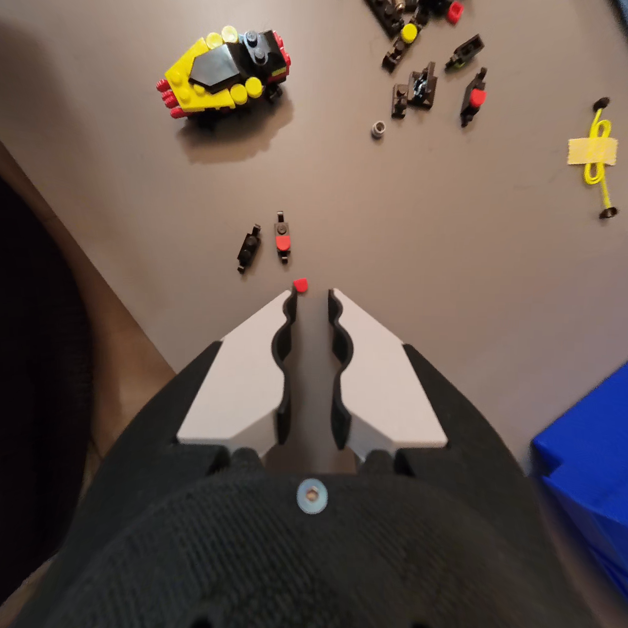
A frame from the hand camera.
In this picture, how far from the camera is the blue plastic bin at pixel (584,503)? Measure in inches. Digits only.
5.3
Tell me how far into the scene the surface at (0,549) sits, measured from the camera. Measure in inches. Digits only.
5.4
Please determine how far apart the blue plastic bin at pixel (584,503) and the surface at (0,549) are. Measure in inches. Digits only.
11.9
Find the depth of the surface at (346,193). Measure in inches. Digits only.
6.2
